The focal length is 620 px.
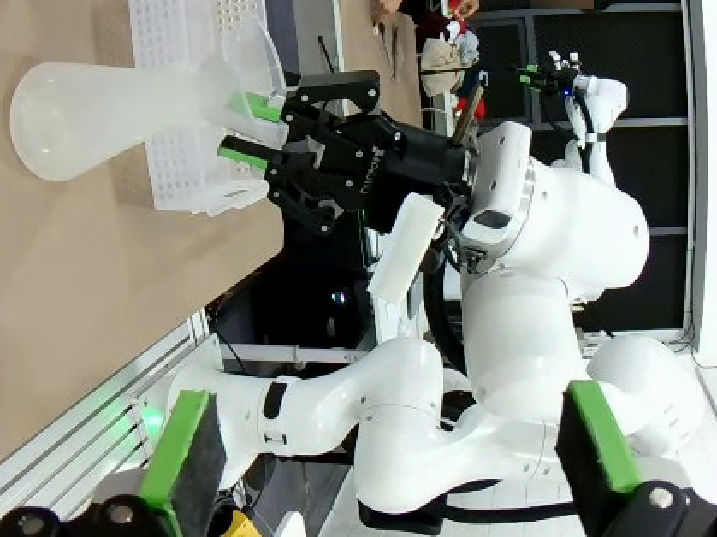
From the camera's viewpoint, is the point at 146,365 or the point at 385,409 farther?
the point at 146,365

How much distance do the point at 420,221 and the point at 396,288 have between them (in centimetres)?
5.1

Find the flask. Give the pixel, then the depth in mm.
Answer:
(106, 115), 438 mm

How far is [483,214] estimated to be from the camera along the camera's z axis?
0.41 meters

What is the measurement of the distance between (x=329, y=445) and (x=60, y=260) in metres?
0.47

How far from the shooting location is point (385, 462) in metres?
0.73

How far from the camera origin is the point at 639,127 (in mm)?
4533

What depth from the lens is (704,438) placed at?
3.54 m

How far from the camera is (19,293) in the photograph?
0.46 m

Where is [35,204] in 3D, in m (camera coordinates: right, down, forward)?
(-0.279, -0.051, 0.482)

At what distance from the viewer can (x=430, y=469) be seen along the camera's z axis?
73.1 cm

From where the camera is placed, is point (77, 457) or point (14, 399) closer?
point (14, 399)

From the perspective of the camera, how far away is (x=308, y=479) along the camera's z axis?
339.6cm

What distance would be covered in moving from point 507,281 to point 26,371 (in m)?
0.41

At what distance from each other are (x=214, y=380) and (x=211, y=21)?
513mm

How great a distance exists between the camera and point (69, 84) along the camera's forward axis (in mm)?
456

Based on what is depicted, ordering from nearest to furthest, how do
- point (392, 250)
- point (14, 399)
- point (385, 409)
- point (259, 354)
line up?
point (392, 250), point (14, 399), point (385, 409), point (259, 354)

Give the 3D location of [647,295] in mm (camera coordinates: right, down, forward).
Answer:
(2419, 248, 4819)
